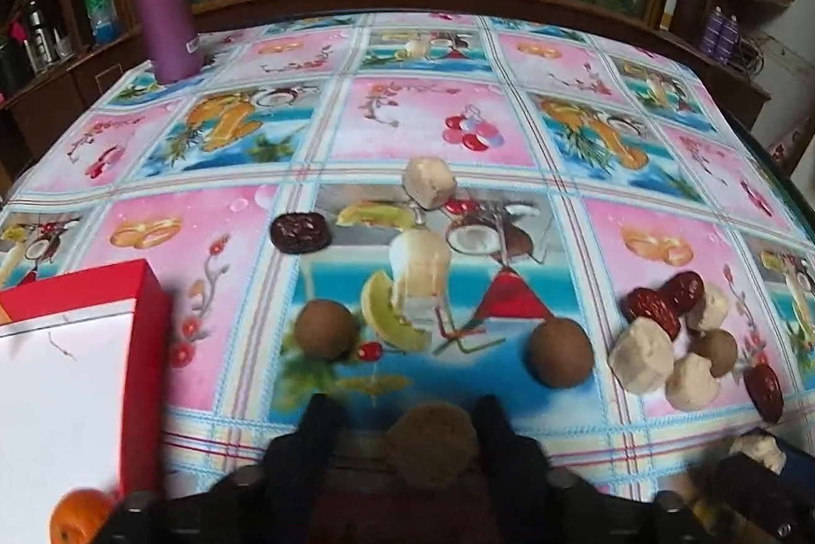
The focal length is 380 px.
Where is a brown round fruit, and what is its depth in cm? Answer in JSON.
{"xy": [431, 446], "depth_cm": 9.6}
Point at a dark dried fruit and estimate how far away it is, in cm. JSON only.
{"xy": [300, 232], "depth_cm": 15.5}
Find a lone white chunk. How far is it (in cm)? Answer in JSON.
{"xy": [429, 182], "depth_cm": 16.9}
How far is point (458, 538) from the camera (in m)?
0.103
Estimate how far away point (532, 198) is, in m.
0.189
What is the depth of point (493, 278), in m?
0.160
